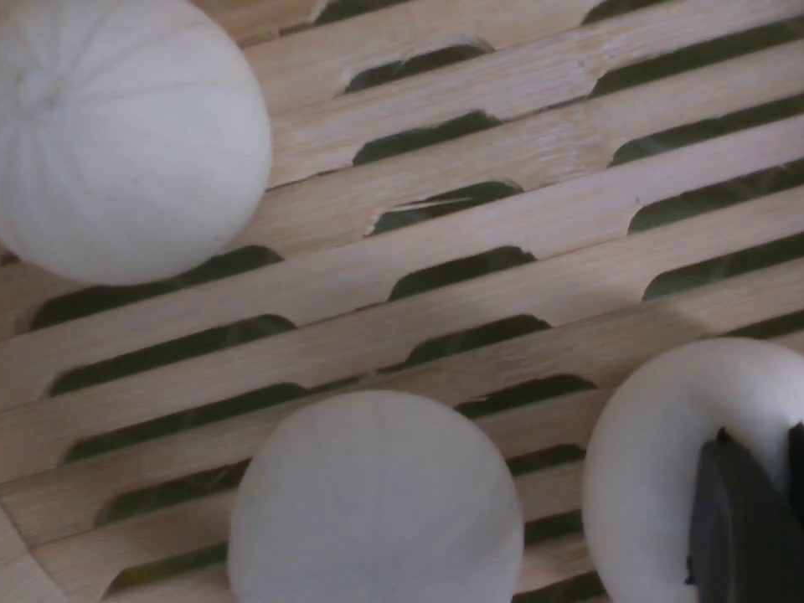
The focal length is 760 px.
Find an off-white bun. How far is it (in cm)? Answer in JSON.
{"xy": [380, 520], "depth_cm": 11.6}
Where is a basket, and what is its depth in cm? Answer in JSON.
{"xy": [592, 181], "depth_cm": 15.4}
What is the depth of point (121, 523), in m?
0.16
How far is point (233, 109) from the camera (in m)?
0.13
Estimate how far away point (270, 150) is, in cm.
13.8
